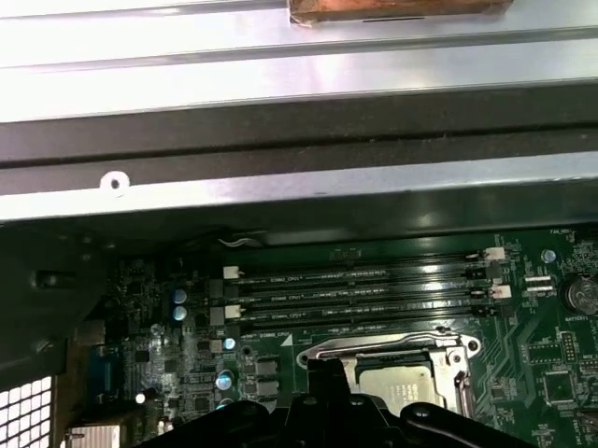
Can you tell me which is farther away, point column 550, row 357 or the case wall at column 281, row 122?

Point column 550, row 357.

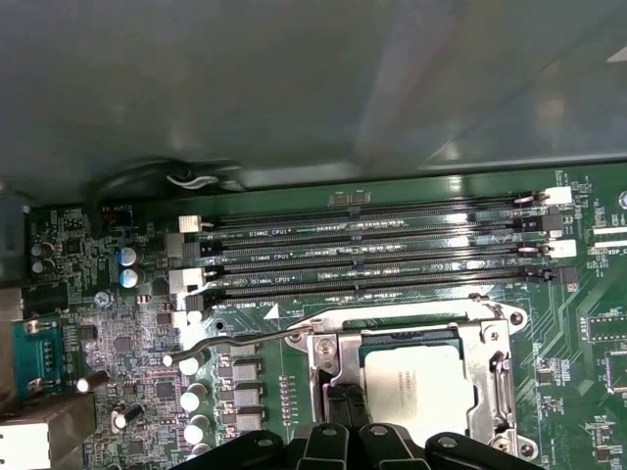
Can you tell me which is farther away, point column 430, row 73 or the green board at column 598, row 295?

The green board at column 598, row 295.

